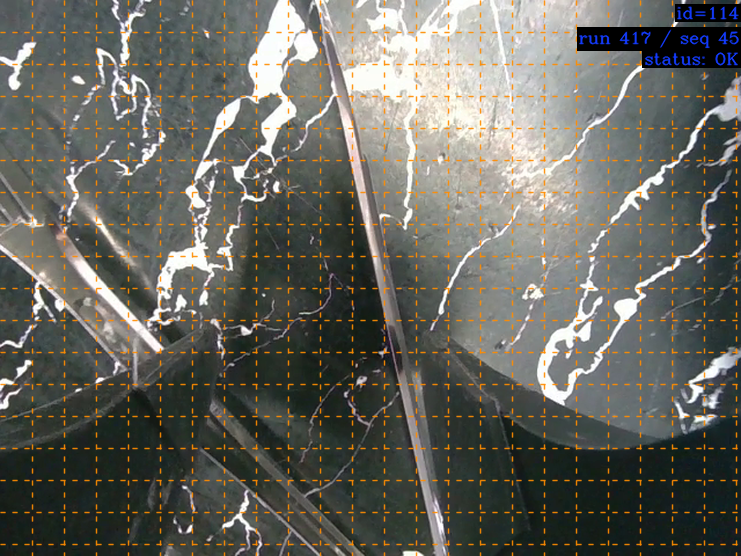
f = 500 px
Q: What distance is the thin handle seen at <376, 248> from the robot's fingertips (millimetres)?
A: Roughly 40 millimeters.
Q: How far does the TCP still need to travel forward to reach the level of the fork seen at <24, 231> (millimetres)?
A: Looks like 42 millimeters.
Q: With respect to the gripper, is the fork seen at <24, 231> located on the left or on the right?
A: Hmm, left.
